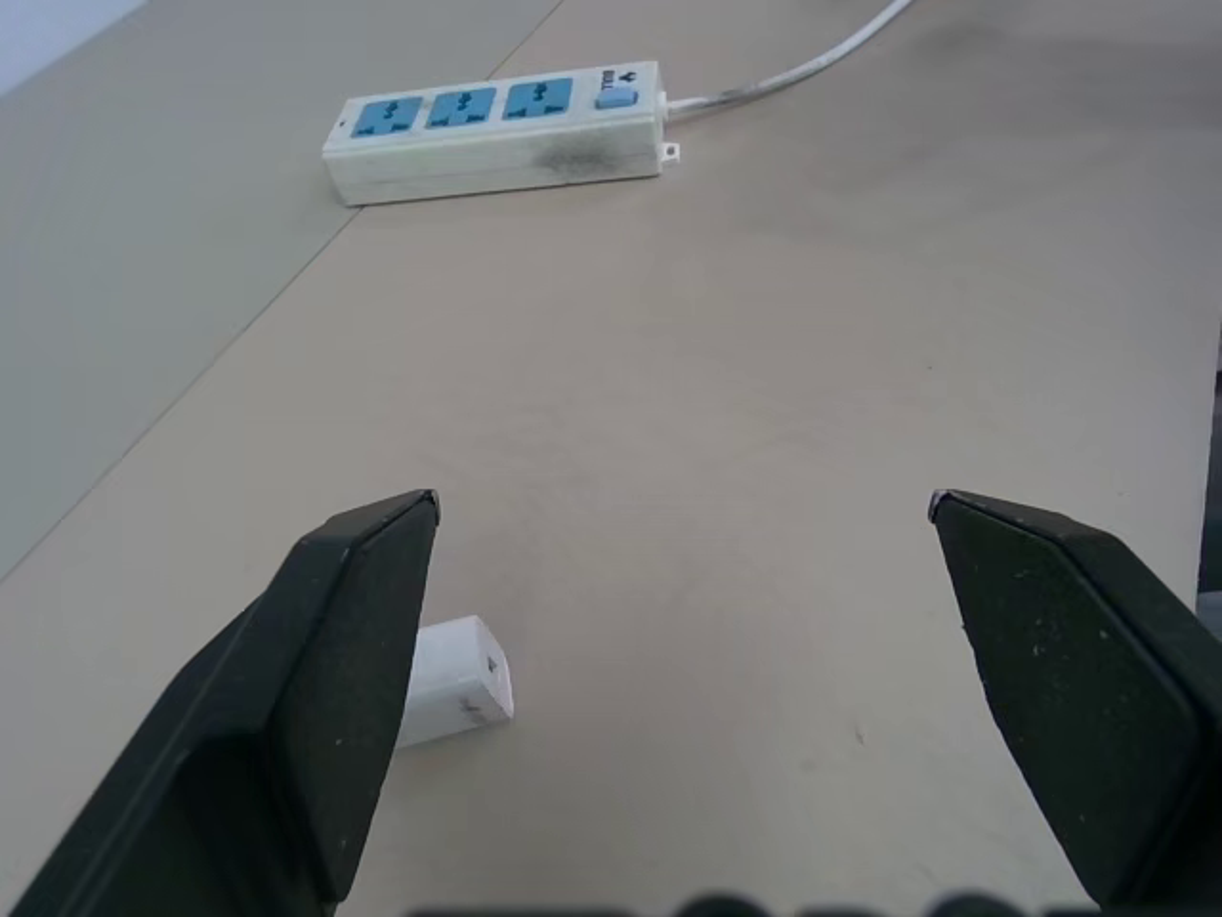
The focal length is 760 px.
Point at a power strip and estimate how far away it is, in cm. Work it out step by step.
Position in the image: (569, 125)
Endpoints: (323, 157), (662, 117)
Span in the image = √((662 − 323)² + (157 − 117)²) = 341 px
Physical span ≈ 17.5 cm
Depth = focal length × physical span / span in the image = 760 × 17.5 / 341 = 39.0 cm
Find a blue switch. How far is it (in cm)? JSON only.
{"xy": [617, 96], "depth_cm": 36.3}
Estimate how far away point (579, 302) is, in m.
0.336
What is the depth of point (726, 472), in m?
0.271
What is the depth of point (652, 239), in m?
0.353
